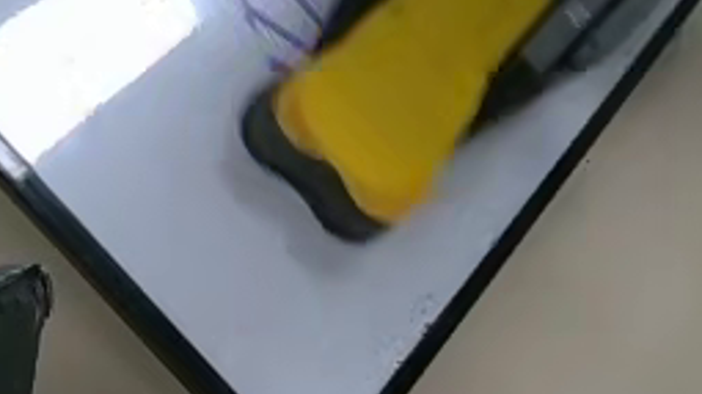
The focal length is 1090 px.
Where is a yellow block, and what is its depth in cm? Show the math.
Position in the image: (386, 100)
Endpoints: (369, 14), (472, 117)
Apparent span = √((472 − 369)² + (117 − 14)²) = 146 px
Real span ≈ 2.8 cm
Distance from the camera = focal length × real span / apparent span = 1090 × 2.8 / 146 = 20.9 cm
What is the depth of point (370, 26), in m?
0.206
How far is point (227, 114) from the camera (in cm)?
20.3
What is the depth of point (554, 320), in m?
0.222
